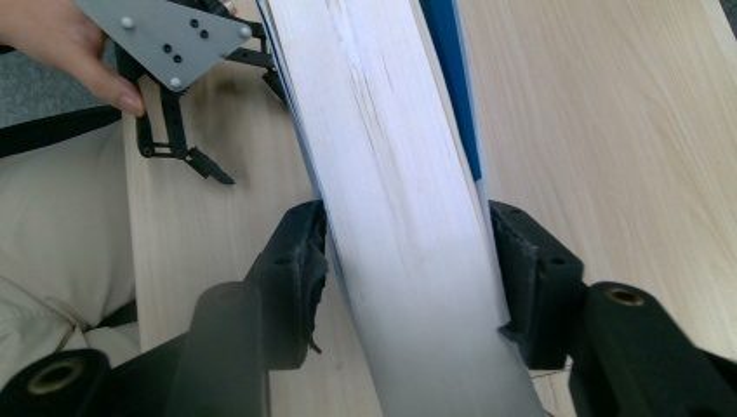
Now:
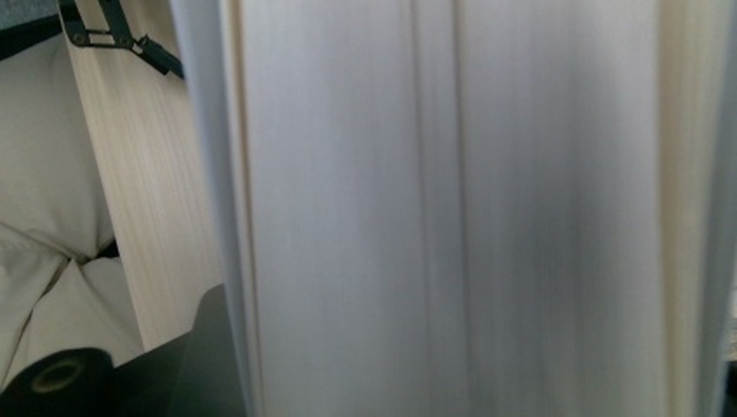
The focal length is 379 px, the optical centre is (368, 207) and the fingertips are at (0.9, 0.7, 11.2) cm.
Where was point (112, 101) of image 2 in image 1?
[154, 195]
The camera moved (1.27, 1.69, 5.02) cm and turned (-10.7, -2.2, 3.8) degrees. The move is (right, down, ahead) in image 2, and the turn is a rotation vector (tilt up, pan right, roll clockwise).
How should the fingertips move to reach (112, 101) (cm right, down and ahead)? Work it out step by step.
Same point in image 1: (154, 195)
Lens distortion: small
Corrected for the turn = (154, 195) rotated by (10.7, 2.2, -3.8) degrees = (166, 138)
Disparity in x = 166 - 112 = 54 px
Pixels from centre = 166 - 368 = -202 px
Depth = (focal length * move right - pixels from centre * move ahead) / disparity = (379 * 1.27 - (-202) * 5.02) / 54 = (481.33 - (-1014.04)) / 54 = 1495.37 / 54 = 27.7 cm
Right of the camera: about -18.9 cm
Down from the camera: about -7.8 cm
Offset = (right, down, depth) - fingertips = (-18.9, -7.8, 27.7) - (0.9, 0.7, 11.2) = (-19.8, -8.5, 16.5) cm
Between the fingers? no
